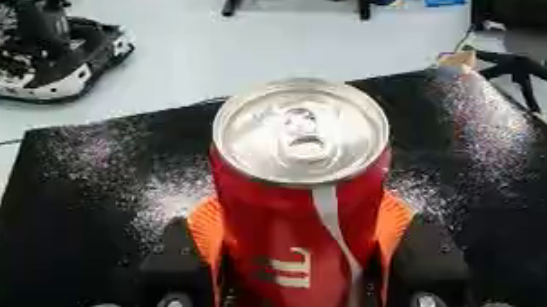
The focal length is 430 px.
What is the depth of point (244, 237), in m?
0.136
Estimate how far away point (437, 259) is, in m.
0.138
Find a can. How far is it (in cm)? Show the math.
Location: (298, 145)
Opposite edges: (224, 222), (376, 222)
Size in the image = 376 - 224 = 152 px
Physical size ≈ 4.8 cm
Depth = focal length · physical size / size in the image = 430 · 4.8 / 152 = 13.6 cm
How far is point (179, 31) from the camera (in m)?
2.542
